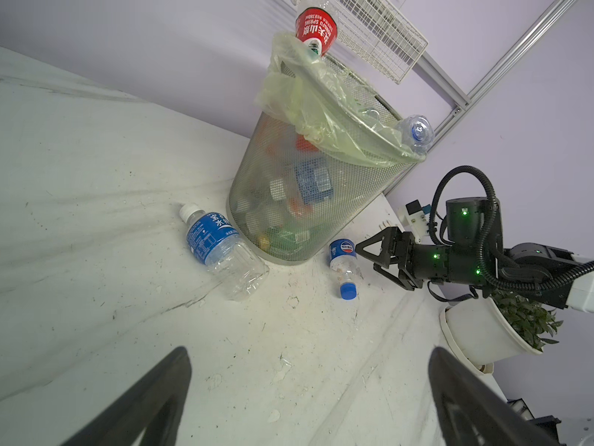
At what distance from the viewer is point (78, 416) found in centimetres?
24.1

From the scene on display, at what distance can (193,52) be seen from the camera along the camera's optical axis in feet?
1.766

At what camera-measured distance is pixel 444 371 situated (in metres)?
0.083

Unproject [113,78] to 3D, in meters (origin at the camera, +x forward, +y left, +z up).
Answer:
(0.538, 0.377, 0.279)

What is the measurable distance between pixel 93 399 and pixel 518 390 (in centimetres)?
89.7

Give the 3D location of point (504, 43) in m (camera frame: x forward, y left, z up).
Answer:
(0.688, -0.608, 0.490)

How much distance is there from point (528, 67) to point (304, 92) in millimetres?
835

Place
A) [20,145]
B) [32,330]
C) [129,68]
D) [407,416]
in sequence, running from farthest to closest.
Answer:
1. [129,68]
2. [407,416]
3. [20,145]
4. [32,330]

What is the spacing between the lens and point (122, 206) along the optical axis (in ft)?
1.254

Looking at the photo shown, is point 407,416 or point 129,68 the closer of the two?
point 407,416

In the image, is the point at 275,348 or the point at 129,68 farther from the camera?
the point at 129,68

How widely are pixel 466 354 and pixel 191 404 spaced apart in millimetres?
617

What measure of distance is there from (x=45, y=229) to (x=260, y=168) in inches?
10.47

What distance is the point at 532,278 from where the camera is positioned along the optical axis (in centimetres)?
30.0

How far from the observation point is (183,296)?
34.8 centimetres

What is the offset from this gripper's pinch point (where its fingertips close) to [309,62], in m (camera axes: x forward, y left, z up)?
(0.169, -0.009, 0.209)

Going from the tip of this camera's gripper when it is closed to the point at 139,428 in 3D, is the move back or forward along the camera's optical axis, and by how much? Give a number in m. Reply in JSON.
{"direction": "back", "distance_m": 0.024}

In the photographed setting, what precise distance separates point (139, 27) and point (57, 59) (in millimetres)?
163

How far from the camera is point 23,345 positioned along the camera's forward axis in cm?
25.1

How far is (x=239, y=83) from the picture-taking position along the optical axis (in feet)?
1.984

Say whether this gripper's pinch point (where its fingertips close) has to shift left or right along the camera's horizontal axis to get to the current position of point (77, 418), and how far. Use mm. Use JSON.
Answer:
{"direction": "left", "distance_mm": 201}

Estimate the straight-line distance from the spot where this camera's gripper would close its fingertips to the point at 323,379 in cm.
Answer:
33.5

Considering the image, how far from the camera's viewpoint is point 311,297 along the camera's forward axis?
466 millimetres

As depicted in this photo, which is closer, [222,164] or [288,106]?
[288,106]

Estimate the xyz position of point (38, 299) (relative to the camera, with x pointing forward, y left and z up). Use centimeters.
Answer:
(27.6, 26.5, -7.3)

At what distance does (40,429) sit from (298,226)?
0.321m

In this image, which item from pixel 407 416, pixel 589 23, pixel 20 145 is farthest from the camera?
pixel 589 23
